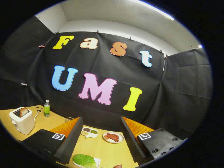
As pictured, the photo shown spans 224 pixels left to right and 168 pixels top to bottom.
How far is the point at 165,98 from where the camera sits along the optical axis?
2.487 ft

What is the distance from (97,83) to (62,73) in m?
0.43

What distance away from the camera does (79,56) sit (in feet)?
2.56

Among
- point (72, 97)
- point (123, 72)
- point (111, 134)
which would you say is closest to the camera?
point (111, 134)

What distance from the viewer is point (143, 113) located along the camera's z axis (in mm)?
811

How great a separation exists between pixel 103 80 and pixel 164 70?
0.88 meters

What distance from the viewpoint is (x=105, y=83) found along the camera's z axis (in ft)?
2.56

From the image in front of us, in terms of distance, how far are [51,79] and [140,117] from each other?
1209 millimetres

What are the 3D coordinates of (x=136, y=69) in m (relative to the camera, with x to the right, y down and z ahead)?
(0.281, -0.189, 0.852)

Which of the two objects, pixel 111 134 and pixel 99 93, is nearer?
pixel 111 134

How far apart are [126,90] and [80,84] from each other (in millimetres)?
494

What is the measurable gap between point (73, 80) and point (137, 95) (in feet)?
2.41

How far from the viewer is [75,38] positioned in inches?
31.61

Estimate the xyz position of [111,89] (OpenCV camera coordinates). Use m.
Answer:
(-0.010, 0.067, 0.781)

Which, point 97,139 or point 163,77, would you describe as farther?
point 163,77

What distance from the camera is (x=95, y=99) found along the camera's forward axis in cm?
75.1

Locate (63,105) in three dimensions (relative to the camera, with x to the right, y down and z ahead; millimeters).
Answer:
(-528, 264, 695)

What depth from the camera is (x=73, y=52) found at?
778 millimetres

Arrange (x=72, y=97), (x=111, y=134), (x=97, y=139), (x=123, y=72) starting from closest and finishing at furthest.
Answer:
(x=97, y=139)
(x=111, y=134)
(x=72, y=97)
(x=123, y=72)

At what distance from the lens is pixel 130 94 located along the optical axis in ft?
2.66

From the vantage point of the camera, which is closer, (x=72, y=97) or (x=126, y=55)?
(x=72, y=97)

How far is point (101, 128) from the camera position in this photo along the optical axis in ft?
2.36

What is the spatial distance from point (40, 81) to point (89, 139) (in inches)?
38.27
